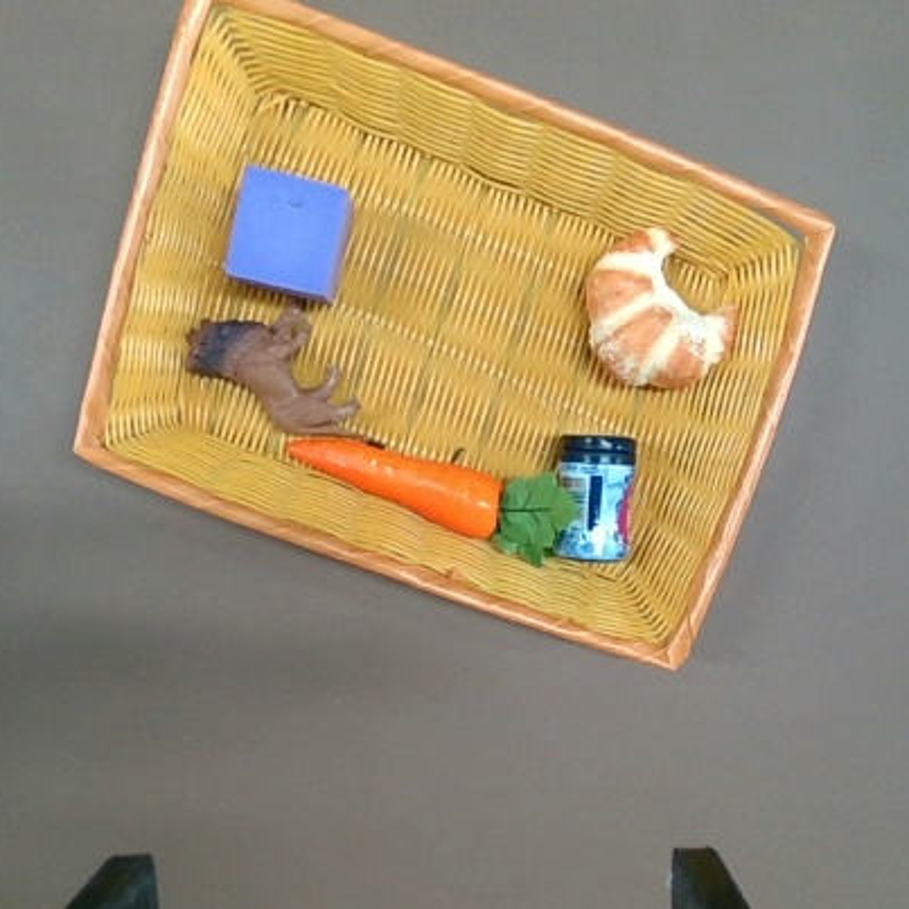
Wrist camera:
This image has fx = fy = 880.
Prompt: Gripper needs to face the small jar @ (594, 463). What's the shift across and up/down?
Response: 3.4 in right, 2.6 in up

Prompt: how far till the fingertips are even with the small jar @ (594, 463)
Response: 15.3 in

